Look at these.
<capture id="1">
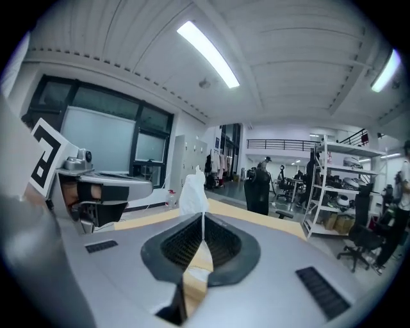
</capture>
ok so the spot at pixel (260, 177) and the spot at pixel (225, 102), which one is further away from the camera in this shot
spot at pixel (225, 102)
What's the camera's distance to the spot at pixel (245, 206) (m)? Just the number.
2.47
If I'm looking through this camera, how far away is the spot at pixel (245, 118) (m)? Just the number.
2.49
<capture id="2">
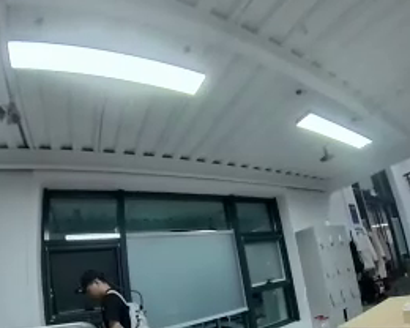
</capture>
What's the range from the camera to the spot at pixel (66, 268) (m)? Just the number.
2.34
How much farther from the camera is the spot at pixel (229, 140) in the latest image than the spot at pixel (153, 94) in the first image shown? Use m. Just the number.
1.21
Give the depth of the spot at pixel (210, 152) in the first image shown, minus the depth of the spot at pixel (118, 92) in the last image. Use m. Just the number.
1.45
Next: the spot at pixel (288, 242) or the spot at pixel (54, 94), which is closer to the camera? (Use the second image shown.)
spot at pixel (54, 94)
